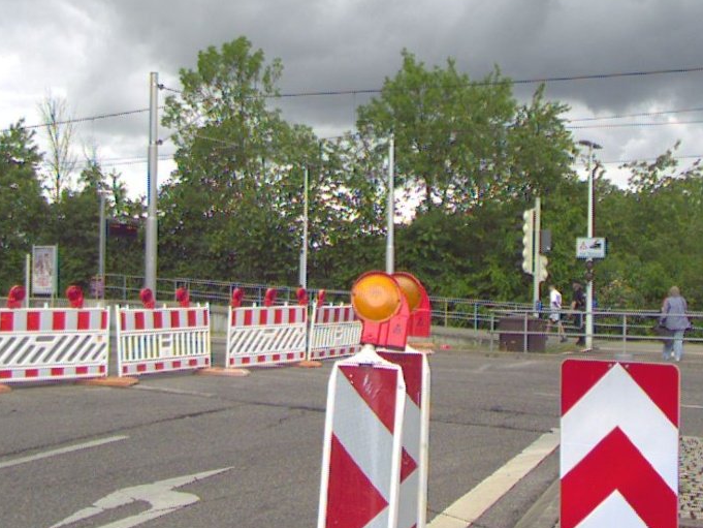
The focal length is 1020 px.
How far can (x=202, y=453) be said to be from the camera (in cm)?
844

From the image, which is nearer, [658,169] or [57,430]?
[57,430]

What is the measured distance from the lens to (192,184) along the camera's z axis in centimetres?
4700

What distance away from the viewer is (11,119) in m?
55.6

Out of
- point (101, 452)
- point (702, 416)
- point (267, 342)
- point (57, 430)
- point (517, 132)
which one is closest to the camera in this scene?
point (101, 452)

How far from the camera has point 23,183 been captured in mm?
53569

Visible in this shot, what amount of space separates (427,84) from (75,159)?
22.8 meters

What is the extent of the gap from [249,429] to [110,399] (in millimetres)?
2821

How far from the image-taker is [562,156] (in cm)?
4467

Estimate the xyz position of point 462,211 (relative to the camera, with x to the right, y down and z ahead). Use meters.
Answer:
(4.15, -1.93, 39.38)

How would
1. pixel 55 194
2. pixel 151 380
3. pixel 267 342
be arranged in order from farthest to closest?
pixel 55 194 > pixel 267 342 > pixel 151 380

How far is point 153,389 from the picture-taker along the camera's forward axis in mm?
12762

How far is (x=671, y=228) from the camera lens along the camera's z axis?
137ft

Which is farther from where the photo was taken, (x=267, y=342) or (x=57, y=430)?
(x=267, y=342)

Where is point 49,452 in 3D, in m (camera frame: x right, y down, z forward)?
(-2.47, 1.47, 8.09)

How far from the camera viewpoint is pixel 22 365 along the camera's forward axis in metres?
13.4

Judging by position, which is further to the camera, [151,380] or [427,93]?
[427,93]

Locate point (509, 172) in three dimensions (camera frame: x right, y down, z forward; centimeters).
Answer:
(603, -341, 4026)

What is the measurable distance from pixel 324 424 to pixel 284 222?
39535 mm

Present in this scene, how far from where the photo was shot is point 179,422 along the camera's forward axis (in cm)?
994

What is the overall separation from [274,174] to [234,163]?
428 centimetres

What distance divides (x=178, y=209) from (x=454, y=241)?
42.7 ft

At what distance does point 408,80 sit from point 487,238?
7.18 meters
